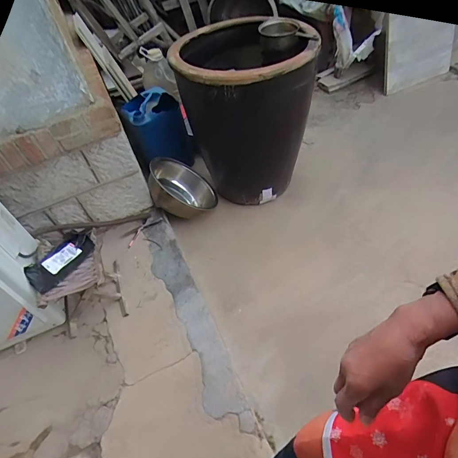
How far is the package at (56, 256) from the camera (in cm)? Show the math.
Opposite edges: (26, 277), (91, 229)
True span ≈ 29.0 cm
Span in pixels = √((91 − 26)² + (277 − 229)²) = 81 px
Focal length ≈ 360 px
Distance = focal length × true span ÷ span in pixels = 360 × 29.0 ÷ 81 = 128.9 cm
